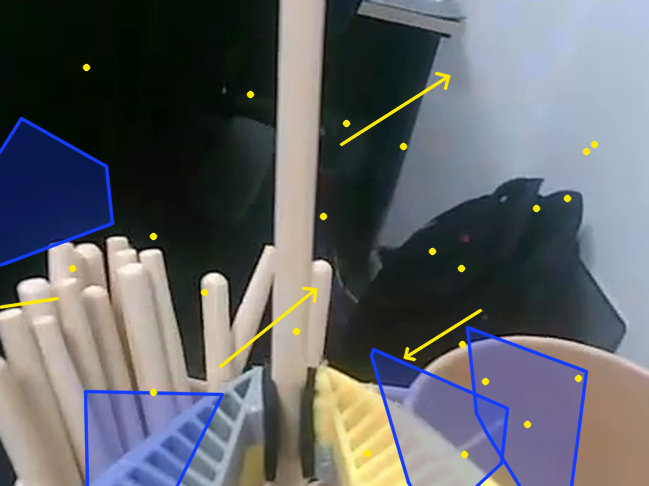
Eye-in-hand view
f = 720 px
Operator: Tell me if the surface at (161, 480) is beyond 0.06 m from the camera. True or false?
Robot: True.
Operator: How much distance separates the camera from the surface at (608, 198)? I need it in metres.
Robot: 0.890
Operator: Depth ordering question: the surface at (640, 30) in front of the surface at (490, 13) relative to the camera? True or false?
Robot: True.
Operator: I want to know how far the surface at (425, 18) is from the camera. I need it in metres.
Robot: 1.046
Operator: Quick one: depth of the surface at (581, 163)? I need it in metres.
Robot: 0.942
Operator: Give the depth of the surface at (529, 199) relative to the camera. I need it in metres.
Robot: 0.958
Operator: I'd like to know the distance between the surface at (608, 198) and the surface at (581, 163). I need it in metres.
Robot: 0.073
